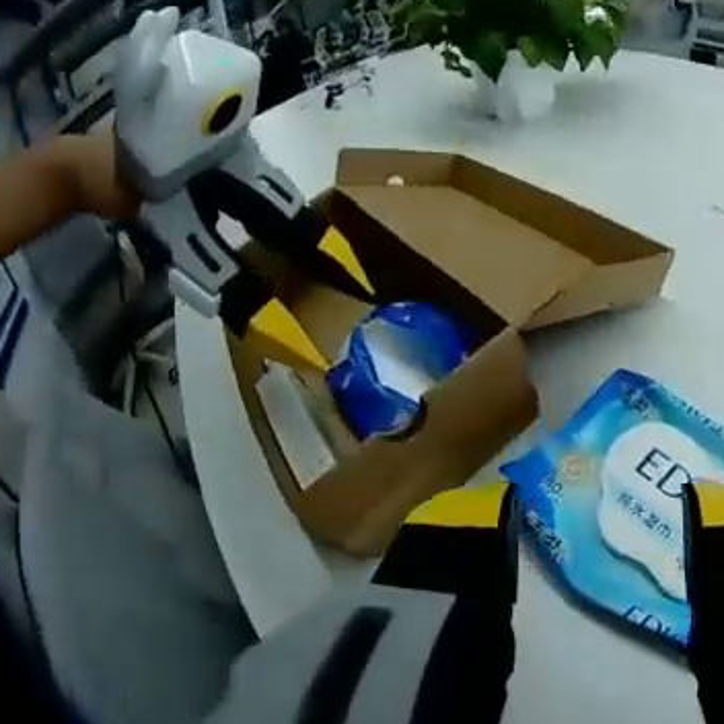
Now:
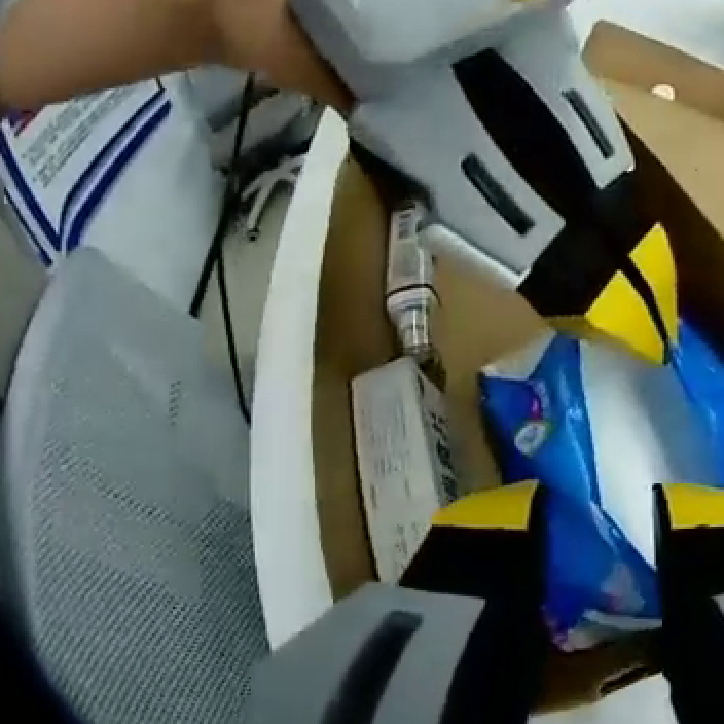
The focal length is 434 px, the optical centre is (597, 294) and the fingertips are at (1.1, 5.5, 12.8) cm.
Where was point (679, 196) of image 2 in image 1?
[393, 236]
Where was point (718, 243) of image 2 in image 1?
[412, 251]
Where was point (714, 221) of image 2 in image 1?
[407, 241]
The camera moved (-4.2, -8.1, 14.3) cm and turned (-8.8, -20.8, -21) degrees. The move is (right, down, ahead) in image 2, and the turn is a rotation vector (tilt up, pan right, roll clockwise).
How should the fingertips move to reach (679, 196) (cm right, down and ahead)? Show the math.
In image 1: (393, 236)
Lens distortion: too large to triangulate
Depth: about 17.4 cm
Right of the camera: about 3.4 cm
Down from the camera: about -4.1 cm
Offset = (right, down, depth) - fingertips = (3.4, -4.1, 17.4) - (1.1, 5.5, 12.8) = (2.3, -9.6, 4.6) cm
Is that point where the fingertips would close? no
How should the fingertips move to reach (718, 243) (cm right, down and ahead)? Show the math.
In image 1: (412, 251)
Lens distortion: too large to triangulate
Depth: about 15.6 cm
Right of the camera: about 4.5 cm
Down from the camera: about -1.9 cm
Offset = (right, down, depth) - fingertips = (4.5, -1.9, 15.6) - (1.1, 5.5, 12.8) = (3.4, -7.4, 2.8) cm
Is that point where the fingertips would close? no
